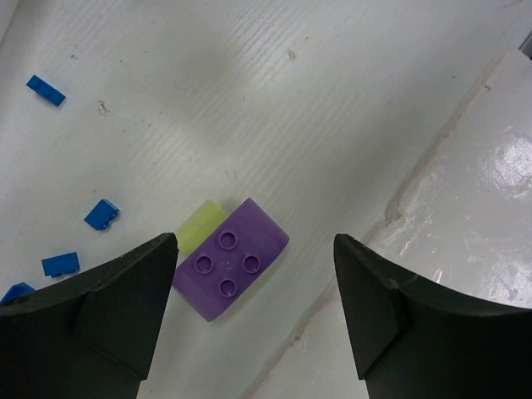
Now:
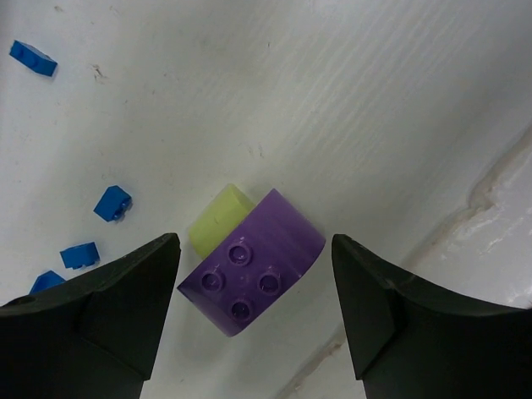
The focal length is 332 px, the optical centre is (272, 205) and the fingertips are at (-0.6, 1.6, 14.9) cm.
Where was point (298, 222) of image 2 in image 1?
[269, 222]
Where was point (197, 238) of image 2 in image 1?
[184, 239]
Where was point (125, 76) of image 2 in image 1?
[126, 111]
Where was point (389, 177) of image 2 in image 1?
[331, 196]
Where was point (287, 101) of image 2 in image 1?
[255, 138]
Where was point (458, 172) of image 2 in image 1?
[377, 193]
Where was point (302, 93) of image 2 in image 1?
[267, 133]
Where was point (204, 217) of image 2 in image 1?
[188, 224]
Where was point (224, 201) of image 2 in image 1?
[206, 210]
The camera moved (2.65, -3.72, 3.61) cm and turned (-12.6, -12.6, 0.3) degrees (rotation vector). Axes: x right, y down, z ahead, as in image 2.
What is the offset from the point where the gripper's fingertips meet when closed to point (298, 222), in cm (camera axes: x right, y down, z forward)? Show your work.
Same point in image 1: (269, 222)
Lens distortion: small
Corrected for the turn = (269, 222) rotated by (12.6, 12.6, -0.3) degrees = (344, 147)
Parallax in y = 147 - 222 = -75 px
Pixels from centre = 147 - 205 = -58 px
Depth = (focal length * move down - pixels from centre * move ahead) / parallax = (332 * (-3.72) - (-58) * 3.61) / (-75) = (-1235.04 - (-209.38)) / (-75) = -1025.66 / (-75) = 13.7 cm
Right of the camera = (x - centre x) * depth / focal length = (298 - 272) * 13.7 / 332 = 1.1 cm
Down from the camera = (y - centre y) * depth / focal length = (222 - 205) * 13.7 / 332 = 0.7 cm
Offset = (right, down, depth) - fingertips = (1.1, 0.7, 13.7) - (-0.6, 1.6, 14.9) = (1.7, -0.9, -1.2) cm
Is that point where the fingertips would close? maybe
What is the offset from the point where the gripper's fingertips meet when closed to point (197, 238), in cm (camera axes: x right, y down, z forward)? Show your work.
Same point in image 1: (184, 239)
Lens distortion: small
Corrected for the turn = (184, 239) rotated by (12.6, 12.6, -0.3) degrees = (259, 166)
Parallax in y = 166 - 238 = -72 px
Pixels from centre = 166 - 205 = -39 px
Depth = (focal length * move down - pixels from centre * move ahead) / parallax = (332 * (-3.72) - (-39) * 3.61) / (-72) = (-1235.04 - (-140.79)) / (-72) = -1094.25 / (-72) = 15.2 cm
Right of the camera = (x - centre x) * depth / focal length = (197 - 272) * 15.2 / 332 = -3.4 cm
Down from the camera = (y - centre y) * depth / focal length = (238 - 205) * 15.2 / 332 = 1.5 cm
Offset = (right, down, depth) - fingertips = (-3.4, 1.5, 15.2) - (-0.6, 1.6, 14.9) = (-2.8, -0.1, 0.3) cm
Is that point where the fingertips would close? maybe
